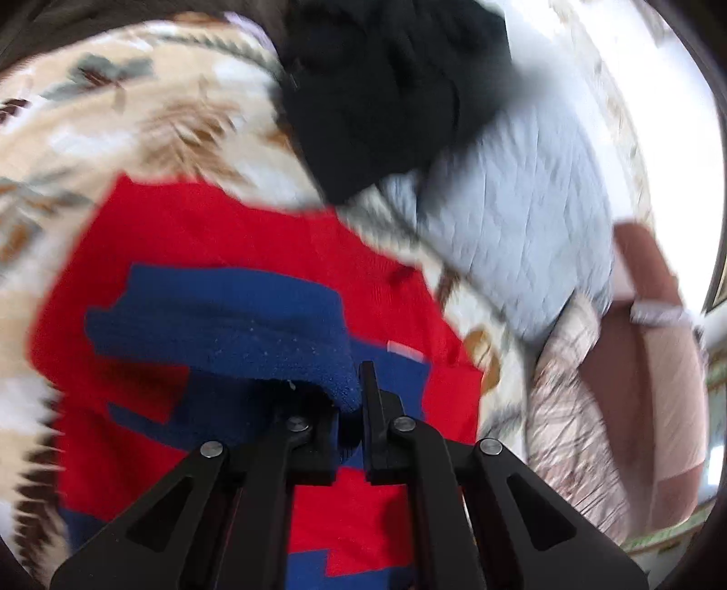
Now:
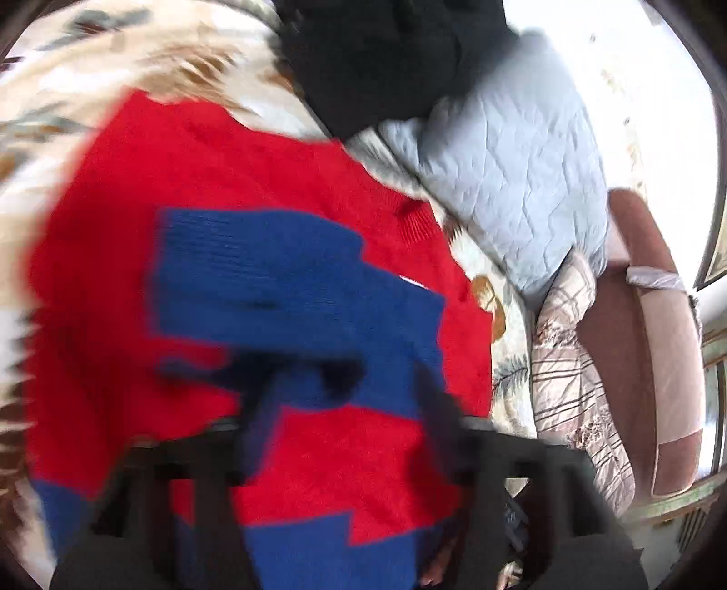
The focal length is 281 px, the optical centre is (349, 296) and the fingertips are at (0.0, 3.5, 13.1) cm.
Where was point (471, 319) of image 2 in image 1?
[458, 379]
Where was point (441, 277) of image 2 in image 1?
[429, 343]
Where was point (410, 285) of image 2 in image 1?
[395, 356]
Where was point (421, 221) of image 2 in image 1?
[411, 289]
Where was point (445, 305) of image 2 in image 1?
[430, 371]
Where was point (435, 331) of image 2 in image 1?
[420, 395]
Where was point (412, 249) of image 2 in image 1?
[401, 315]
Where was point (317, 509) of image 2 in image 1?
[299, 547]
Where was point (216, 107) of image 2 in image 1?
[210, 185]
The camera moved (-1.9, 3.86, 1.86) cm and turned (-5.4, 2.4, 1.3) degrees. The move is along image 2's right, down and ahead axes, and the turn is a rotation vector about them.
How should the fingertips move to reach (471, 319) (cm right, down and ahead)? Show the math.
In image 1: (458, 379)
Lens distortion: too large to triangulate
Depth ≈ 29.6 cm
Right of the camera ≈ 13.8 cm
Down from the camera ≈ 2.6 cm
From the fingertips = (right, down, depth) - fingertips = (13.8, 2.6, 29.6) - (0.0, 3.5, 13.1) = (13.8, -0.9, 16.5) cm
Would closing now pinch that exact spot? no
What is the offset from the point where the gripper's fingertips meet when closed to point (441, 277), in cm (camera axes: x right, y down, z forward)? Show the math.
In image 1: (429, 343)
Lens distortion: small
With the camera's turn undone = (429, 343) rotated by (5.4, -2.4, -1.3) degrees = (416, 314)
Disparity in y = 314 - 277 = 37 px
Pixels from centre = 314 - 296 = 18 px
Depth = (focal length × move down - pixels from centre × move ahead) / disparity = (281 × 3.86 - 18 × 1.86) / 37 = (1084.66 - 33.48) / 37 = 1051.18 / 37 = 28.4 cm
Right of the camera ≈ 9.7 cm
Down from the camera ≈ -2.0 cm
From the fingertips = (right, down, depth) - fingertips = (9.7, -2.0, 28.4) - (0.0, 3.5, 13.1) = (9.7, -5.5, 15.3) cm
Would closing now pinch that exact spot? no
